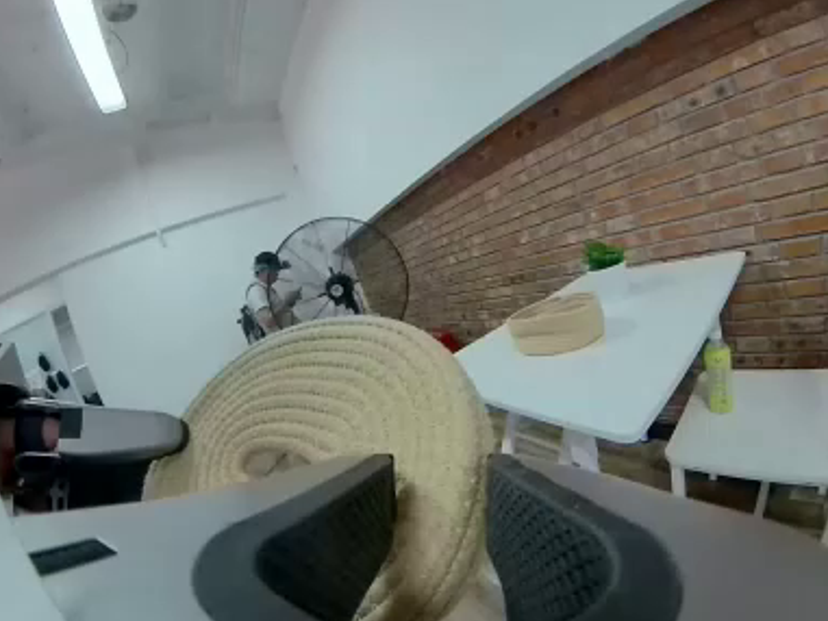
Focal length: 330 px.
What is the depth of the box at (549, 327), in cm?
70.3
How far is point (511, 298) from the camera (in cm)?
162.5
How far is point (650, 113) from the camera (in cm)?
81.5
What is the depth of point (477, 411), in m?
0.120
